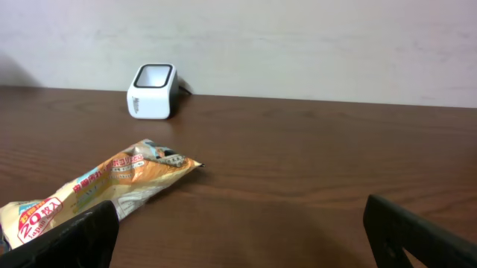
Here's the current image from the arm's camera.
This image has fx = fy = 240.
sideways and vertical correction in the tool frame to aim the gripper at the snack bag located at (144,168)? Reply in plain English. The in-plane displacement from the gripper axis to the snack bag located at (144,168) amounts to 11.0 centimetres left and 8.7 centimetres down.
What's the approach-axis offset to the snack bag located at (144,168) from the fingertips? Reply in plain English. In the pointing direction, the distance still to close between the jaws and the snack bag is 17.2 centimetres.
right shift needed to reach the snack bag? No.
